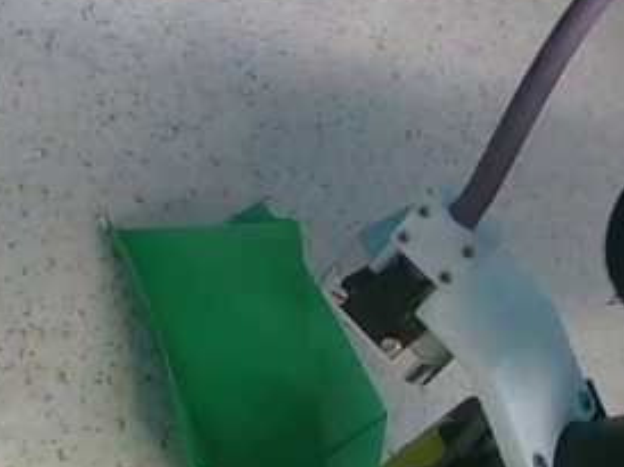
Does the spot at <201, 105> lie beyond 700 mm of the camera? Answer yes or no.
no
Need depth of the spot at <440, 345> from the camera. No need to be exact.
Looking through the camera, the spot at <440, 345> is about 232 mm away.
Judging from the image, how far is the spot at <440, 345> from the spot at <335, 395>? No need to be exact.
Taking depth into account, the spot at <440, 345> and the spot at <335, 395> are 119 mm apart.
